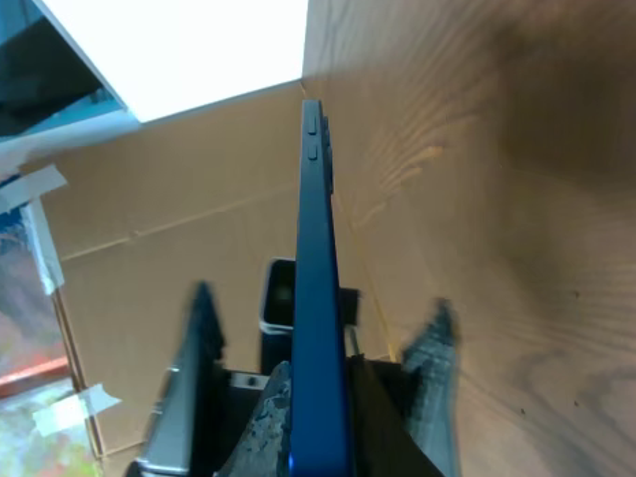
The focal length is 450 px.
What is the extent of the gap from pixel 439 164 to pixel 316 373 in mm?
367

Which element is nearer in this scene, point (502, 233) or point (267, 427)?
point (267, 427)

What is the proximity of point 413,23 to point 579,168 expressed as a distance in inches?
8.06

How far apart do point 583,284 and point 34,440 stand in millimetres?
918

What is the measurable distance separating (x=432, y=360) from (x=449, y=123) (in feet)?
0.859

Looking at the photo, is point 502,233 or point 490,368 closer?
point 502,233

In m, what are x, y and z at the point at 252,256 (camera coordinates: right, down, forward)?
(-0.128, 0.034, 0.862)

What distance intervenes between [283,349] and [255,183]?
2.172 ft

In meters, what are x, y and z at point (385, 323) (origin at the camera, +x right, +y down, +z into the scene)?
(0.126, 0.161, 0.845)

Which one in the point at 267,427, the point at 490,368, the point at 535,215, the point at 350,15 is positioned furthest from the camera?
the point at 350,15

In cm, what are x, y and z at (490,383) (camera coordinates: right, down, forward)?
(17.4, 14.7, 45.1)

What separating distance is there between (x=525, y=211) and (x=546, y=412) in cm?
17.5

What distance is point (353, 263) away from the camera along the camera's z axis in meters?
0.889

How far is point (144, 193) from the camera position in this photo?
0.861 m

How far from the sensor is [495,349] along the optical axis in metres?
0.413

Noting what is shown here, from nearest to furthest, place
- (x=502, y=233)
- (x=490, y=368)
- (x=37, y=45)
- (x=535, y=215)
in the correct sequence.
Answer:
1. (x=535, y=215)
2. (x=502, y=233)
3. (x=490, y=368)
4. (x=37, y=45)

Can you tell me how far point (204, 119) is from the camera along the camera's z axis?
0.892m

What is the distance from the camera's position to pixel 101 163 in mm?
864

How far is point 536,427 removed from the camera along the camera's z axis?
0.384 metres

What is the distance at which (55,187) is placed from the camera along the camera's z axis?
85.1 cm

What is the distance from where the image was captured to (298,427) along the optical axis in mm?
66

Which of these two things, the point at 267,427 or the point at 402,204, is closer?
the point at 267,427

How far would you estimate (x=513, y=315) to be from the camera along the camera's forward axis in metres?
0.363
